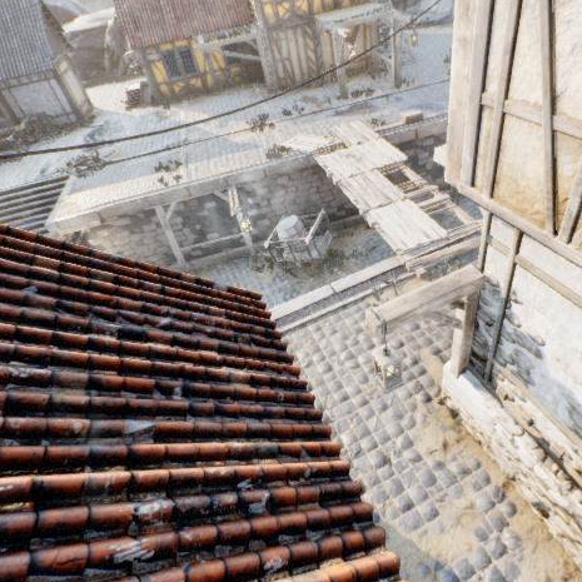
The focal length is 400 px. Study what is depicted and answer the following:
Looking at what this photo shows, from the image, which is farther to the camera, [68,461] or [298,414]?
[298,414]

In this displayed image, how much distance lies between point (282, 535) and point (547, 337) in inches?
133

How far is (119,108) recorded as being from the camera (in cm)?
2424

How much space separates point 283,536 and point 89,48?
3834cm

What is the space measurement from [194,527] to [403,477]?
4.59 m

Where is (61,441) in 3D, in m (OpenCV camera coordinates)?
(-1.30, 0.86, 2.44)

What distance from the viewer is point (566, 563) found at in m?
4.90

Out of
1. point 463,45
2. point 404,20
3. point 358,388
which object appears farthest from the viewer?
point 404,20

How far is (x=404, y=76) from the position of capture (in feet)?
63.9

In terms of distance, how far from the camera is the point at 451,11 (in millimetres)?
25821

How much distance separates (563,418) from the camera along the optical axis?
14.5 feet

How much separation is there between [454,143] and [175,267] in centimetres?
1382

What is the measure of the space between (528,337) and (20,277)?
16.5 ft

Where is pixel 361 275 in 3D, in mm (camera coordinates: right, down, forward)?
(1668, -360, 9272)

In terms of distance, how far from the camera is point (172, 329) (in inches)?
147

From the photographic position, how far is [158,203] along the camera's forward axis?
14881 mm

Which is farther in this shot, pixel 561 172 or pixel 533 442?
pixel 533 442

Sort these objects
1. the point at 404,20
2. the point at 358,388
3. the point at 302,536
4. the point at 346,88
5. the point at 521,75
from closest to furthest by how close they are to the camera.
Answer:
the point at 302,536 < the point at 521,75 < the point at 358,388 < the point at 404,20 < the point at 346,88

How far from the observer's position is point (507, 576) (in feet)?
16.3

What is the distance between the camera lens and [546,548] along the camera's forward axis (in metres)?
5.05

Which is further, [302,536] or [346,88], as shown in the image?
[346,88]

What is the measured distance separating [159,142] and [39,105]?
8.74 m

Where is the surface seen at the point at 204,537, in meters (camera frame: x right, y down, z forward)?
(-0.47, 1.37, 2.32)
